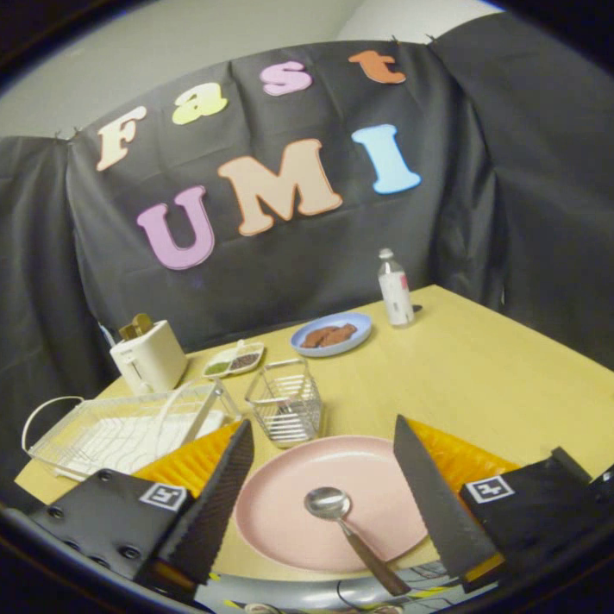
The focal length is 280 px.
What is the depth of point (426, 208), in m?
0.81
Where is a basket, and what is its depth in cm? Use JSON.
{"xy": [297, 416], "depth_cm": 34.6}
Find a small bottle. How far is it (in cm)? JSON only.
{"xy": [393, 278], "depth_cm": 58.1}
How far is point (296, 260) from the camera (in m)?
0.91
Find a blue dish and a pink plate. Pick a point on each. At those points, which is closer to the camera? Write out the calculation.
Blue dish: at (347, 317), depth ≈ 71.2 cm
Pink plate: at (347, 461), depth ≈ 28.6 cm
Comparison: 28.6 < 71.2
Closer to the camera: pink plate
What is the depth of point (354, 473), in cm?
26.8
